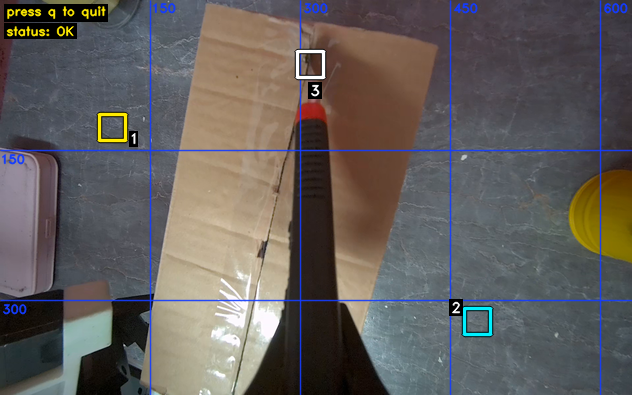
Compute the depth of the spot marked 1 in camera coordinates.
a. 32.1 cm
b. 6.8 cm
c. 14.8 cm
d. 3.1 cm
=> a. 32.1 cm
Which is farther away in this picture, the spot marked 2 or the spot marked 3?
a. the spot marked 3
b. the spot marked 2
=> b. the spot marked 2
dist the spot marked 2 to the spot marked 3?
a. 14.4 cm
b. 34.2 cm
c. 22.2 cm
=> b. 34.2 cm
